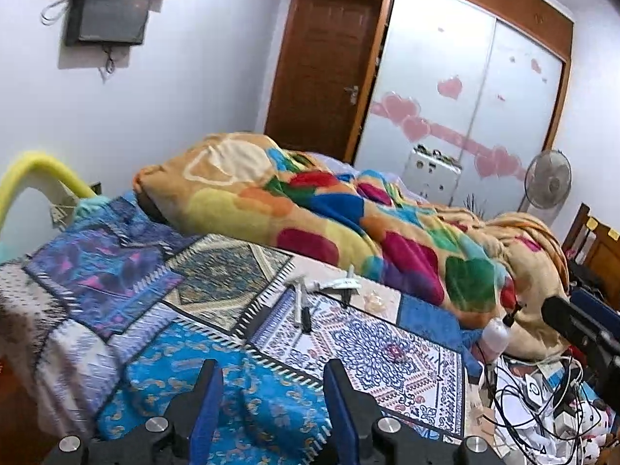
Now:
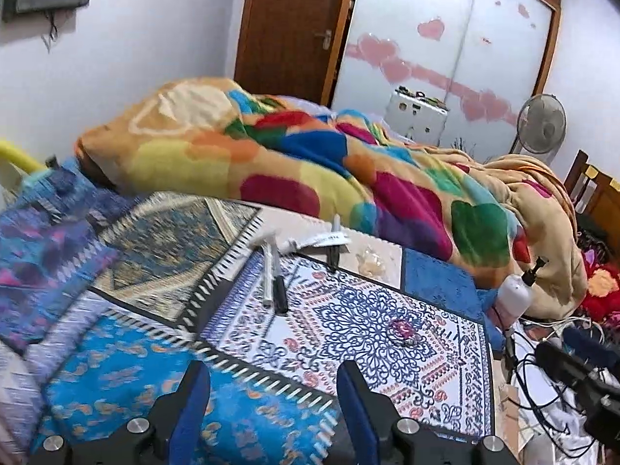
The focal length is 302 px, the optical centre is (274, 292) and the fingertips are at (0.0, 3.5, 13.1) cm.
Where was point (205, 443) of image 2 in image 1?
[249, 413]
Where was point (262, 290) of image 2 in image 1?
[293, 316]
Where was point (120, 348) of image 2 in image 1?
[188, 344]
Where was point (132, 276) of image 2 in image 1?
[195, 296]
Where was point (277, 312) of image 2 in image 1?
[303, 331]
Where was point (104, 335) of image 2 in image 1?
[174, 335]
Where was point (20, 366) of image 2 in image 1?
[103, 349]
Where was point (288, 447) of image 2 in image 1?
[307, 419]
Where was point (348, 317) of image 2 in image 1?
[354, 340]
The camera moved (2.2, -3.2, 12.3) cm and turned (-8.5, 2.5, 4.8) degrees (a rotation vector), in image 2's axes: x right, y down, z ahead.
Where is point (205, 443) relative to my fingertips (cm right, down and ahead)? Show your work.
In image 1: (249, 413)
Lens distortion: too large to triangulate
Depth by eye: about 22.1 cm
Right of the camera: about -5.6 cm
Down from the camera: about 12.3 cm
Offset = (right, down, depth) - fingertips = (-5.6, 12.3, 22.1) - (0.0, 3.5, 13.1) = (-5.6, 8.8, 9.0) cm
Would the fingertips close on that exact spot? no
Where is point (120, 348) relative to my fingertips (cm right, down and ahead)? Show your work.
In image 1: (188, 344)
Lens distortion: too large to triangulate
Depth by eye: about 25.8 cm
Right of the camera: about -14.7 cm
Down from the camera: about 5.3 cm
Offset = (right, down, depth) - fingertips = (-14.7, 5.3, 25.8) - (0.0, 3.5, 13.1) = (-14.7, 1.8, 12.7) cm
Would the fingertips close on that exact spot? no
